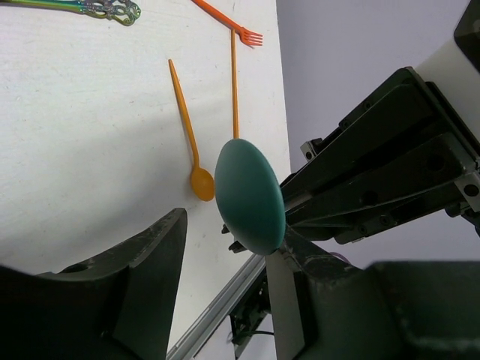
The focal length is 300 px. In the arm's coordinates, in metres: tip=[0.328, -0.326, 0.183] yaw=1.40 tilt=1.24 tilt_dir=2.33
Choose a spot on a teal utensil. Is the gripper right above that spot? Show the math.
Teal utensil: pixel (249, 198)
Going straight down, the gripper lands at: (48, 201)
Offset right in the image ≈ -0.041 m (as if seen from straight overhead; perspective puts the point's pixel right of the landing spot)
Offset up in the image ≈ 0.012 m
Image right, in the arm's axes = (cos(yaw), sin(yaw)) = (cos(1.40), sin(1.40)) = (0.170, 0.985)
Image up, in the arm's axes = (-sin(yaw), cos(yaw)) = (-0.985, 0.170)
Move = offset right · image right + offset up · image up = -0.041 · (0.170, 0.985) + 0.012 · (-0.985, 0.170) = (-0.019, -0.038) m
Target = tip + move = (0.328, -0.326) + (-0.019, -0.038) = (0.309, -0.364) m
Distance to move = √((-0.019)² + (-0.038)²) = 0.042 m
Lined up (within 0.02 m)? 0.042 ≥ 0.02, so no
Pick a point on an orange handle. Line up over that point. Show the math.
Orange handle: pixel (215, 14)
Going straight down, the gripper lands at: (48, 201)
Offset right in the image ≈ 0.204 m
Offset up in the image ≈ 0.236 m
Image right, in the arm's axes = (cos(yaw), sin(yaw)) = (cos(1.40), sin(1.40)) = (0.170, 0.985)
Image up, in the arm's axes = (-sin(yaw), cos(yaw)) = (-0.985, 0.170)
Move = offset right · image right + offset up · image up = 0.204 · (0.170, 0.985) + 0.236 · (-0.985, 0.170) = (-0.198, 0.241) m
Target = tip + move = (0.328, -0.326) + (-0.198, 0.241) = (0.130, -0.085) m
Distance to move = √((-0.198)² + 0.241²) = 0.312 m
Lined up before the move (within 0.02 m)? 0.312 ≥ 0.02, so no
